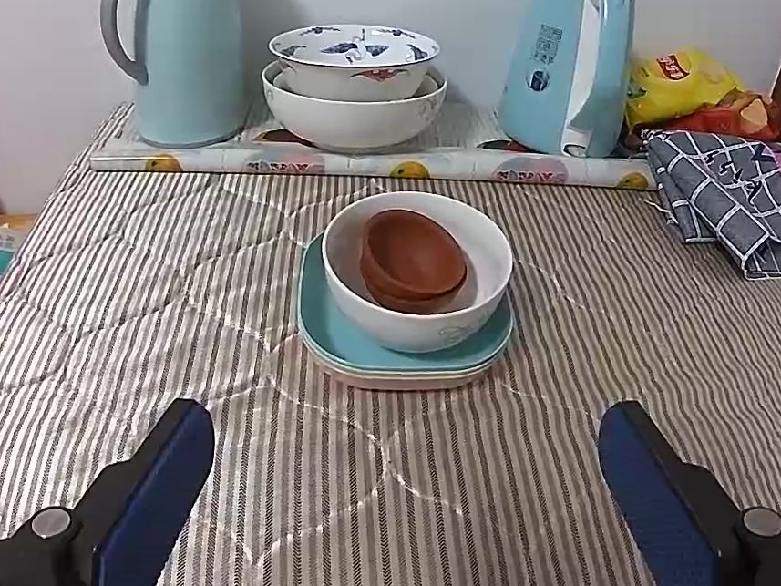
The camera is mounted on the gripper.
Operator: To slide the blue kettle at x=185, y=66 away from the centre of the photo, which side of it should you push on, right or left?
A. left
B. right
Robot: B
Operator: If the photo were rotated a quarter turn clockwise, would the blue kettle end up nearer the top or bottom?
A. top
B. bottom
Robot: A
